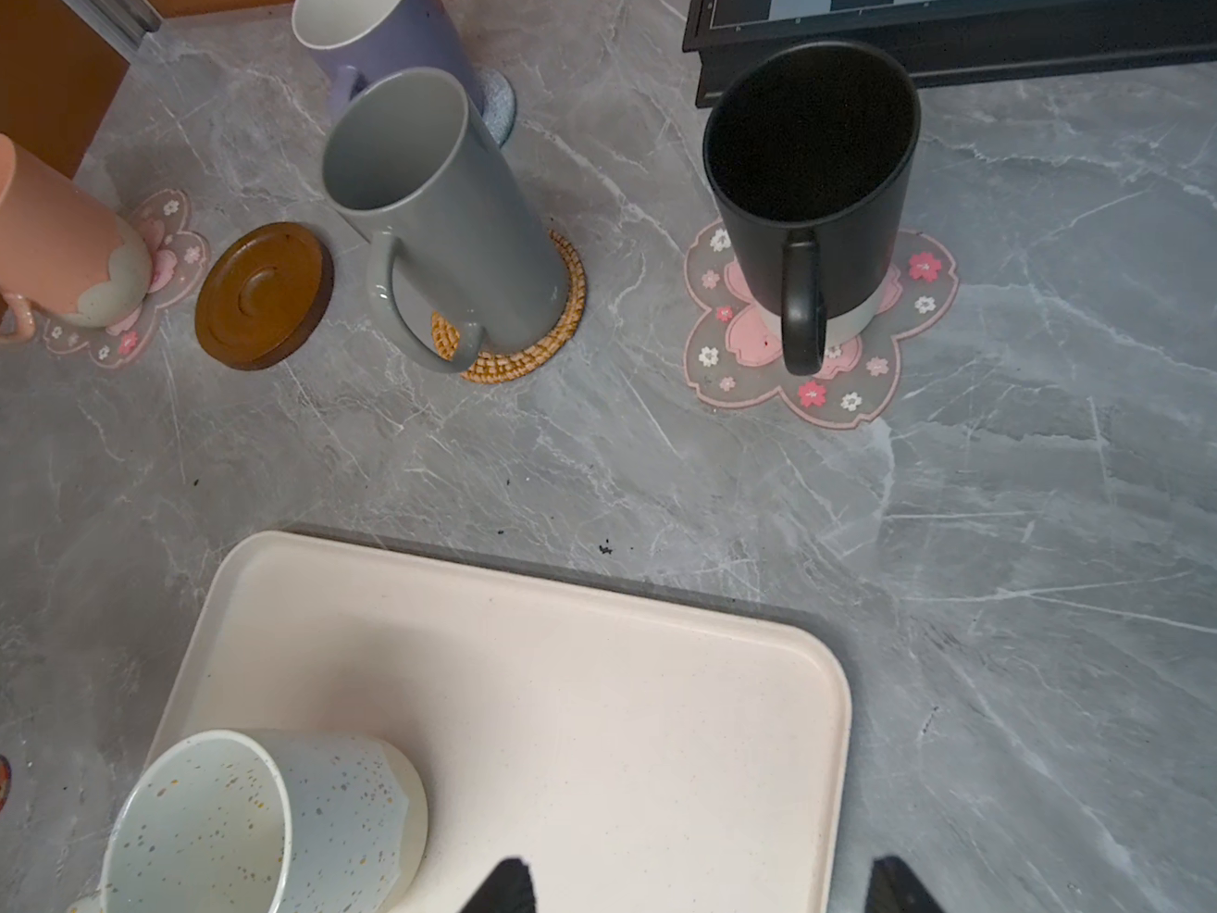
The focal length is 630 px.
The physical width of the grey cup at (481,256) comes out to 83 millimetres.
Judging by eye, the grey cup at (481,256) is 317 millimetres from the camera.
The brown coaster at (266,293) sits 452 millimetres from the camera.
